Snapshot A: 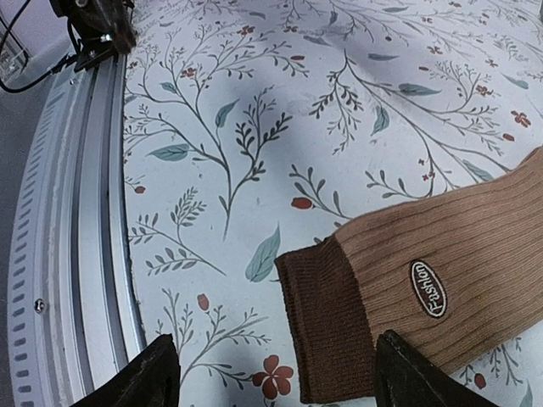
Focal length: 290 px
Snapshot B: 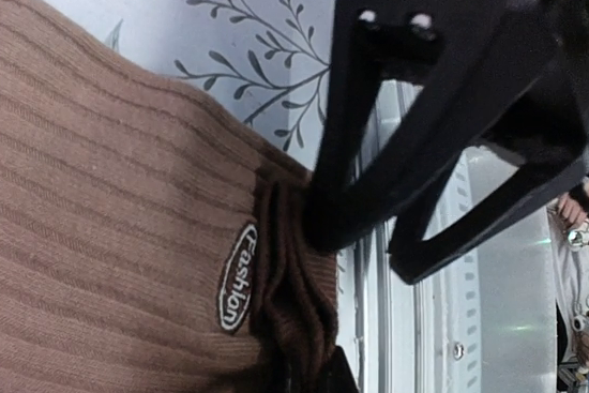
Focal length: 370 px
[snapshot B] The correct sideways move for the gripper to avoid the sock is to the right.
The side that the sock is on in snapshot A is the right.
